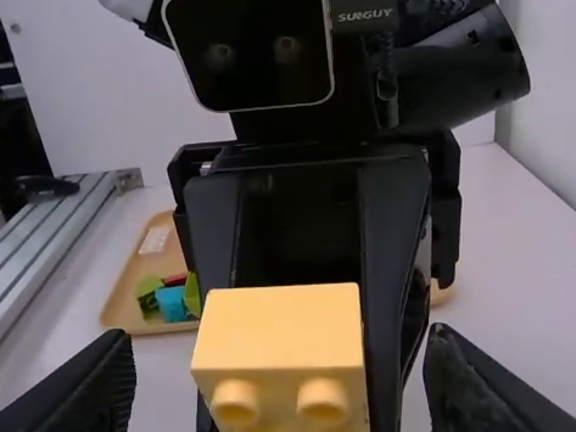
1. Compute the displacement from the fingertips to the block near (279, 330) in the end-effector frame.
Right 0.0 inches, up 0.3 inches and back 0.0 inches
